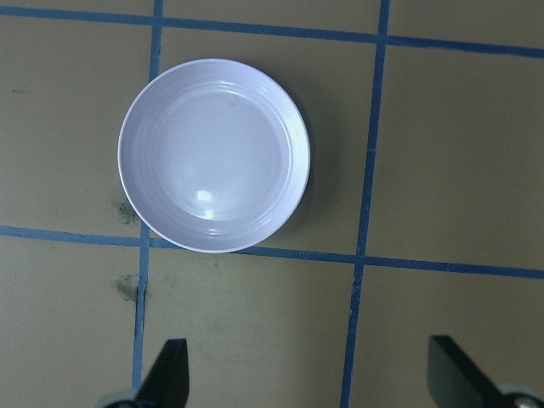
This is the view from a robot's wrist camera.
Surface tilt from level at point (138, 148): 31 degrees
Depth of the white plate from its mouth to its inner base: 2.2cm
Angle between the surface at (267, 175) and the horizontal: 3 degrees
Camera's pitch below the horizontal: 86 degrees
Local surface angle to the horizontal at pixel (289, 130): 37 degrees
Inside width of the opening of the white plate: 18.9cm
